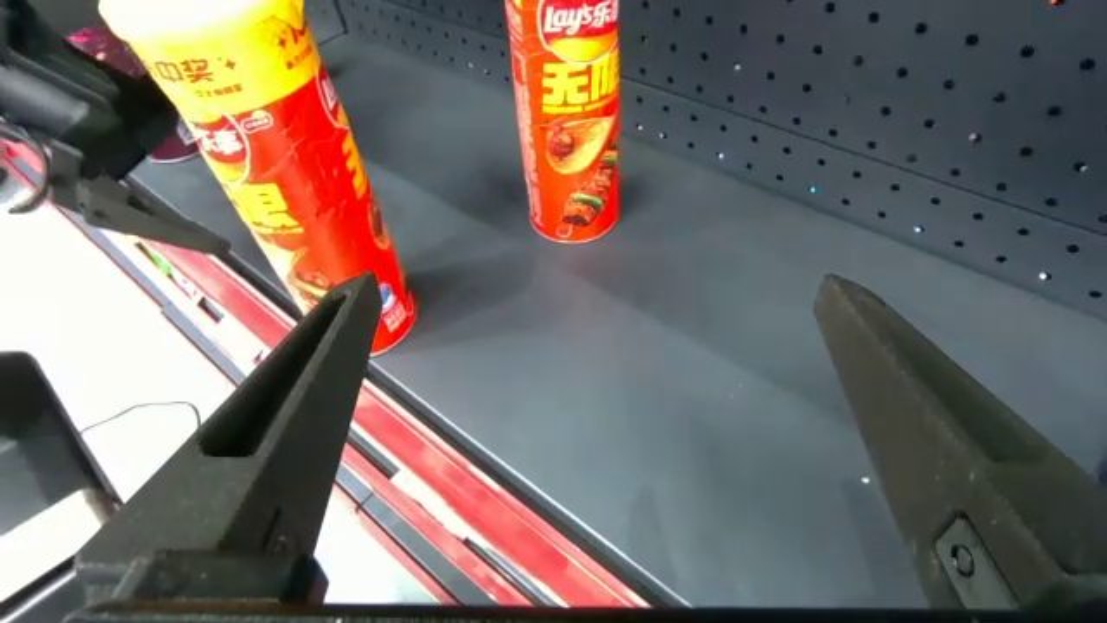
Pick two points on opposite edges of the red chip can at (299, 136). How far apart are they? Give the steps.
True size ~ 6.3 cm
Edge pixels: (224, 188), (341, 108)
Size in the image = sqrt((341 - 224)**2 + (188 - 108)**2) = 142 px
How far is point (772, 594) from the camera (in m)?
0.26
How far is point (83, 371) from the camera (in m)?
1.50
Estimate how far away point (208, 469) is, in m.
0.07
